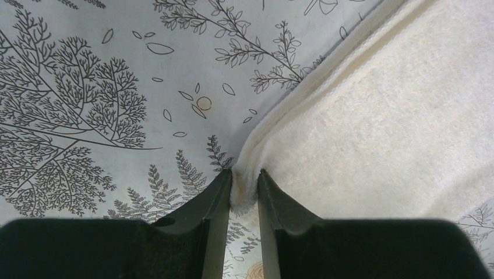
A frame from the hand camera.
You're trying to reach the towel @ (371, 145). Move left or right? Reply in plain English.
To reach the towel @ (371, 145), the hand has to go right.
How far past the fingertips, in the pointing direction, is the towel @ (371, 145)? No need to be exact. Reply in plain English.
Depth-wise, along the approach, the towel @ (371, 145) lies in front of the fingers by 12mm.
